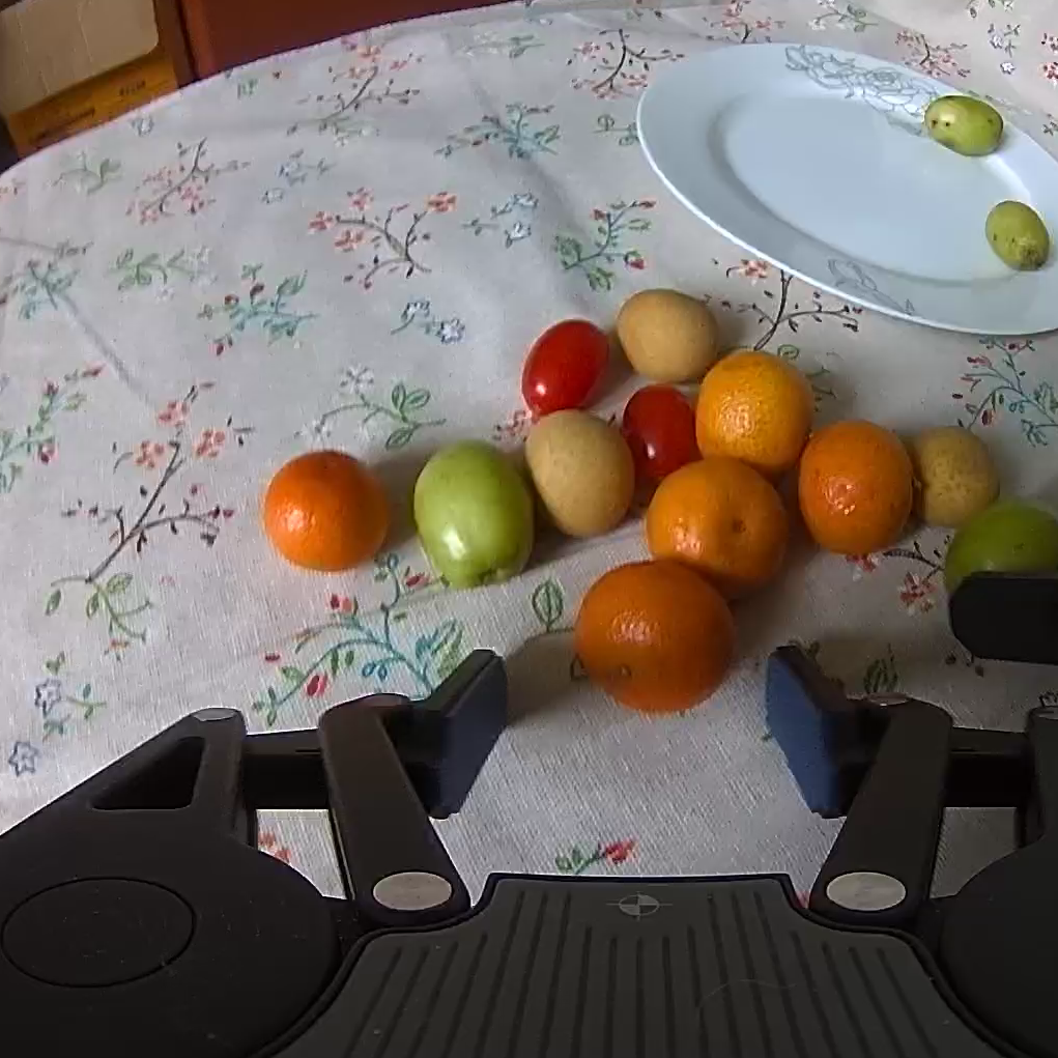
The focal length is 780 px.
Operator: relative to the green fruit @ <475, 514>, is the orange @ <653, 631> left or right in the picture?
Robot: Right
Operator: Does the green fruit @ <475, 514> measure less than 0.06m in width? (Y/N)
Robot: Y
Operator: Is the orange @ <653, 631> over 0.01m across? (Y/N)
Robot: Y
